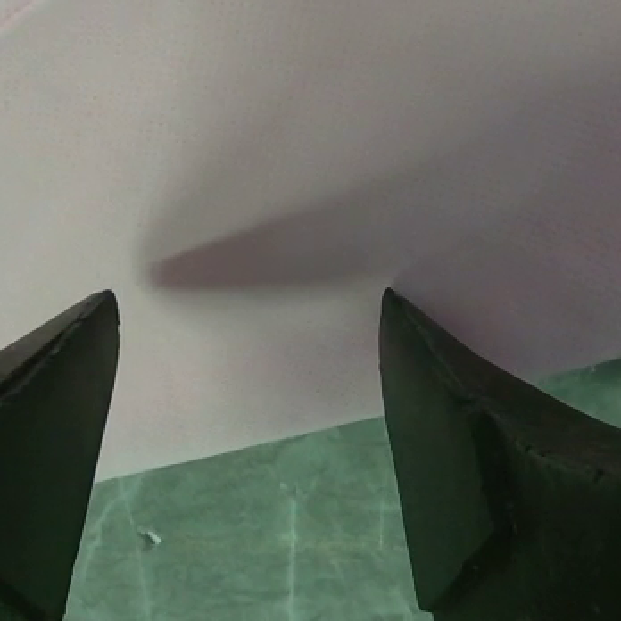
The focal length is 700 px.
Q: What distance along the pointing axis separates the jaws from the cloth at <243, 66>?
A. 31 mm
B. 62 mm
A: A.
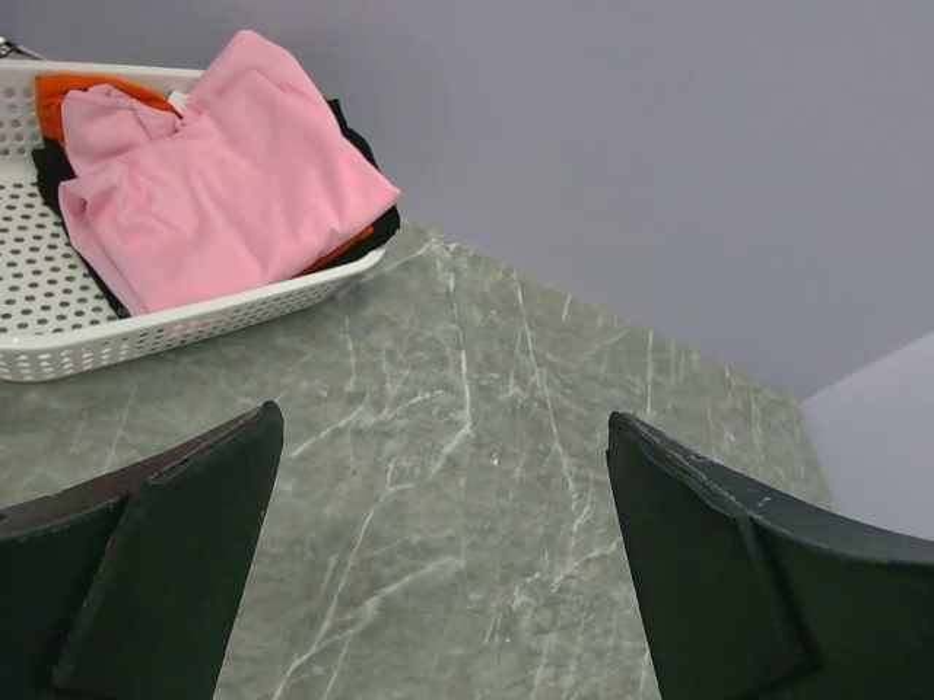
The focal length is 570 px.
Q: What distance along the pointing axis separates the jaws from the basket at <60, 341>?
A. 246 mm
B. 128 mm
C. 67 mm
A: B.
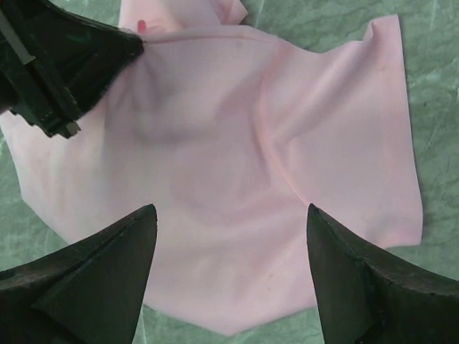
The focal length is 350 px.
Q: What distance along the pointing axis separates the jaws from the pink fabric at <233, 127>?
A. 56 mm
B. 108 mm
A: B.
